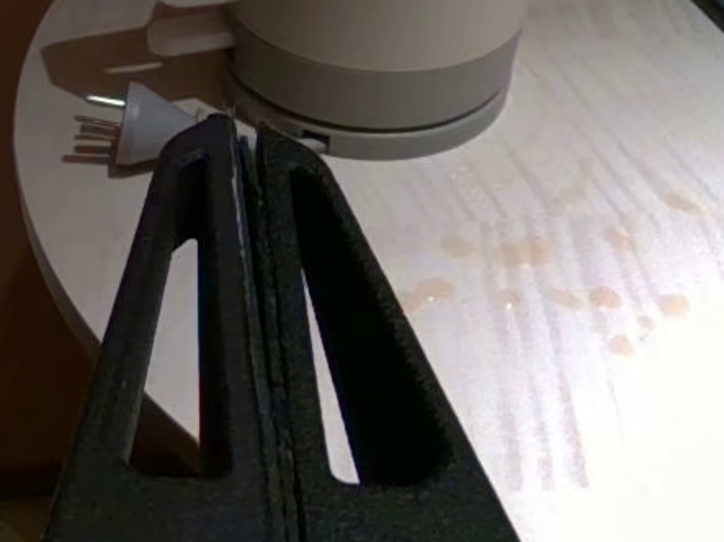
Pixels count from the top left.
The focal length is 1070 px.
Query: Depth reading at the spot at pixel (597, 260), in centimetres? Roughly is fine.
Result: 47
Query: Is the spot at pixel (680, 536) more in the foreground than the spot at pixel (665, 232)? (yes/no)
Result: Yes.
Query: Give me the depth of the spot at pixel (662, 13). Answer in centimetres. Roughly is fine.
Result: 63
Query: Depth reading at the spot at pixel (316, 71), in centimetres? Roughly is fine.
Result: 47
